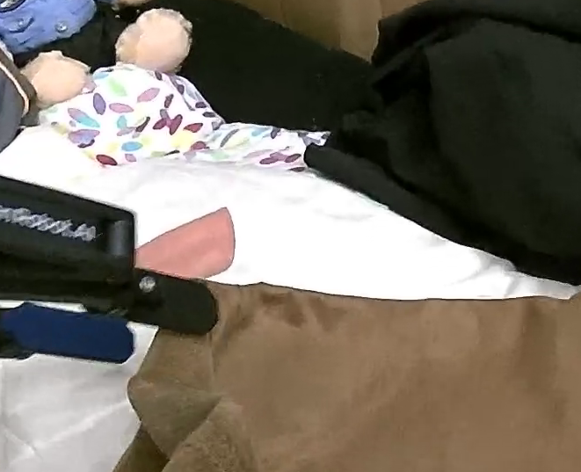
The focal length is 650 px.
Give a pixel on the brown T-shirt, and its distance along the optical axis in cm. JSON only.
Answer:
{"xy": [469, 436], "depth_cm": 23.3}

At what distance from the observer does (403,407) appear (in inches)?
9.82

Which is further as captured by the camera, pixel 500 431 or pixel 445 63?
pixel 445 63

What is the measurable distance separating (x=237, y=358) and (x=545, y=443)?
0.130 meters

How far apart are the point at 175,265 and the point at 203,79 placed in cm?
28.5

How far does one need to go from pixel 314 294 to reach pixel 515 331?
0.090 meters

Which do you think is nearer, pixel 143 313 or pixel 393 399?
pixel 143 313

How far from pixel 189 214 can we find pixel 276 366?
0.403 ft

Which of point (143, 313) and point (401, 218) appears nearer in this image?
point (143, 313)

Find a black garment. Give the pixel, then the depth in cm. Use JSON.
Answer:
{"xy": [575, 137], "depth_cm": 27.7}

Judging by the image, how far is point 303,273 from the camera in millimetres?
320

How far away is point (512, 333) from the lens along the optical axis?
26.3 cm

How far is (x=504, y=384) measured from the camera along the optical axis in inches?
9.72

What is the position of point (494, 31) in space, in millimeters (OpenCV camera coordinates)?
(105, -110, 318)

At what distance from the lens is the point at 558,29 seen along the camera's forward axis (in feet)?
1.032

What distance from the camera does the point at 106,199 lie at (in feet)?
1.295

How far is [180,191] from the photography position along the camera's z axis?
37.6cm

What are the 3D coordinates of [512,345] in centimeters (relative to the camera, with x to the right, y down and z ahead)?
(9.4, 4.3, 25.9)

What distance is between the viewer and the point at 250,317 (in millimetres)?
281
